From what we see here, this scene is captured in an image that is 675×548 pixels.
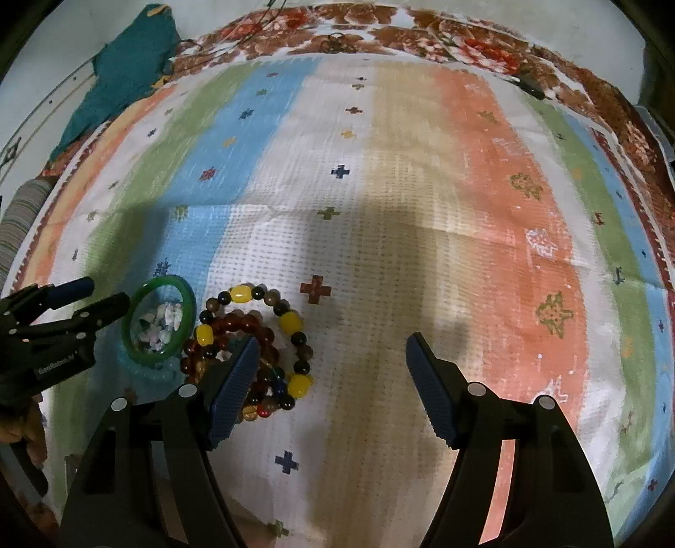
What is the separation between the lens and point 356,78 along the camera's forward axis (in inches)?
12.01

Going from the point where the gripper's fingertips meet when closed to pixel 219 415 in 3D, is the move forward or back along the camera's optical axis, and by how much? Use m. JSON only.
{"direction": "back", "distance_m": 0.064}

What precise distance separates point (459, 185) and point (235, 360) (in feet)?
0.71

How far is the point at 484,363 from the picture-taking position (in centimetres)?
14.4

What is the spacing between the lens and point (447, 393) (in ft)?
0.23

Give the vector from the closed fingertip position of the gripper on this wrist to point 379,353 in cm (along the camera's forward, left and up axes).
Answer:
(2.3, -2.5, -1.1)

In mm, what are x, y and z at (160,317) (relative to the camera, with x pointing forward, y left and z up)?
(163, 134, -32)

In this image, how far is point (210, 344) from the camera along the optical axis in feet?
0.48

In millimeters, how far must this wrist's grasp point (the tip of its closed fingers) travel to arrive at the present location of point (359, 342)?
29

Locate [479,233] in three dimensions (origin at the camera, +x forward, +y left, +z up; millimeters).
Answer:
(182, -112, 33)

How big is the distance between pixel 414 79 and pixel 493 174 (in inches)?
8.86

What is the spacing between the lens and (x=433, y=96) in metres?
0.28

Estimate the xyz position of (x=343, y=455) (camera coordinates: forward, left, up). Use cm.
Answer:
(12.7, -0.4, -10.6)

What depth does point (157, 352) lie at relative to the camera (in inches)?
5.91

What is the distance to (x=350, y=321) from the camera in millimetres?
161

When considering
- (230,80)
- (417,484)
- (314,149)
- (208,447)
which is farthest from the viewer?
(230,80)

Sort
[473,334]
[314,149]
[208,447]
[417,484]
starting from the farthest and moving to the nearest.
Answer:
1. [314,149]
2. [473,334]
3. [417,484]
4. [208,447]

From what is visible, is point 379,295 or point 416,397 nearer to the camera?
point 416,397

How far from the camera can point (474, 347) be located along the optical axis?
0.487ft

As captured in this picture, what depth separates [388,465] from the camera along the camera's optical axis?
0.12 m

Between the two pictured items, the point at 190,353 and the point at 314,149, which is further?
the point at 314,149

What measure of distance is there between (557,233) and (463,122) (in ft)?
0.57

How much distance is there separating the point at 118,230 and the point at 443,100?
0.44 m

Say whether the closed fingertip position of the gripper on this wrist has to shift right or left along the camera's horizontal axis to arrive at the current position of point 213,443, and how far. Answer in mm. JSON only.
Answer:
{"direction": "left", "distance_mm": 37}

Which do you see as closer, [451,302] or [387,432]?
[387,432]

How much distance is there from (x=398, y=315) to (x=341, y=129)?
20.2 centimetres

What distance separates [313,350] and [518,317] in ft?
0.48
